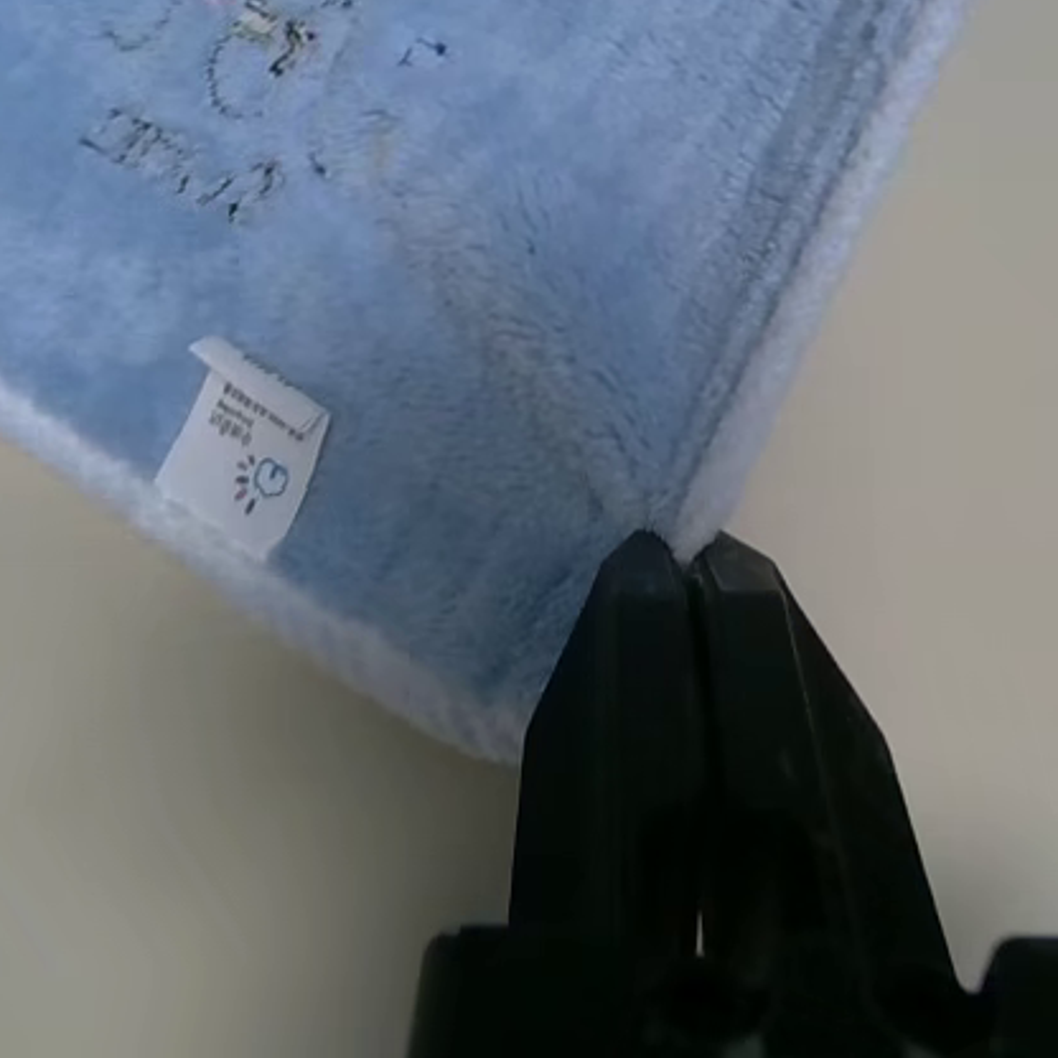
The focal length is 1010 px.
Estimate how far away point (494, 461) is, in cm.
12.8
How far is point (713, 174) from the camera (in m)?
0.133
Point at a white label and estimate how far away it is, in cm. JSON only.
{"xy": [245, 453], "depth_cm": 13.1}
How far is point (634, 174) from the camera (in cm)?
13.4
